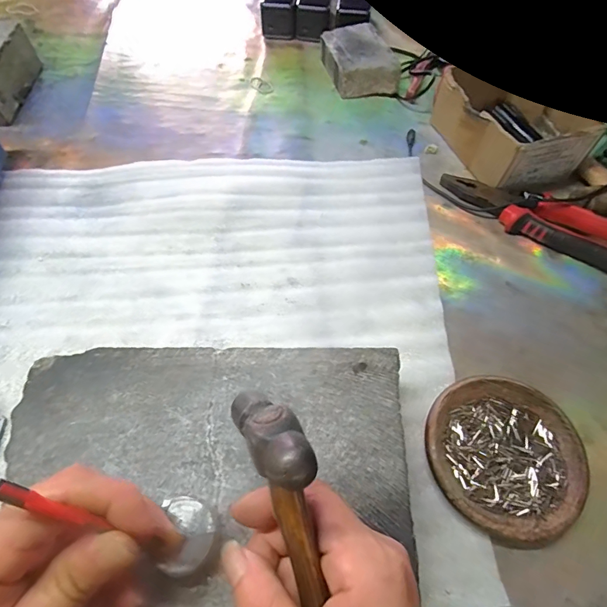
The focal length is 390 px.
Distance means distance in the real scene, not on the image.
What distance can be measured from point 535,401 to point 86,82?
68.8cm

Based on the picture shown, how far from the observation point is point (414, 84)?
0.556 metres

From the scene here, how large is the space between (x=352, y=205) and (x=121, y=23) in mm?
587

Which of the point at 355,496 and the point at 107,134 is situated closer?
the point at 355,496

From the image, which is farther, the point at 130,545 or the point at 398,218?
the point at 398,218

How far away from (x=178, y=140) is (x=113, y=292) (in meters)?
0.237

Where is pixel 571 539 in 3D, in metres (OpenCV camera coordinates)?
(0.187, 0.165, 0.271)

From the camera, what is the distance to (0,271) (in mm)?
369

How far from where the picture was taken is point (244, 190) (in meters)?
0.426

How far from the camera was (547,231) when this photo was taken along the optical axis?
404mm

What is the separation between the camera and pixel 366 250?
400 mm

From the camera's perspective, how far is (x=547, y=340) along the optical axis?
1.166 feet

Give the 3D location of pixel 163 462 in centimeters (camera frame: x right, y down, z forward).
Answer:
(-8.4, 9.5, 23.4)

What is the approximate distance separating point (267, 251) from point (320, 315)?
90 millimetres

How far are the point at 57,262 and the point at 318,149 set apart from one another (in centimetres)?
32.7

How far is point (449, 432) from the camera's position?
0.296 metres

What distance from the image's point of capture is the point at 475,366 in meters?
0.336

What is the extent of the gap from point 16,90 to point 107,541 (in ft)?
1.976

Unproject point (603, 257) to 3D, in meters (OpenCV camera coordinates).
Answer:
(0.300, -0.046, 0.388)

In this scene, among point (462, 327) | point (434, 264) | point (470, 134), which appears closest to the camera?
point (462, 327)

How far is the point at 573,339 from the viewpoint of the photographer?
358 mm

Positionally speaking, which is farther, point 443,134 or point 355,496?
point 443,134

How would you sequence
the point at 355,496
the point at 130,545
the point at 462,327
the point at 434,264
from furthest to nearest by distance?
the point at 434,264 → the point at 462,327 → the point at 355,496 → the point at 130,545
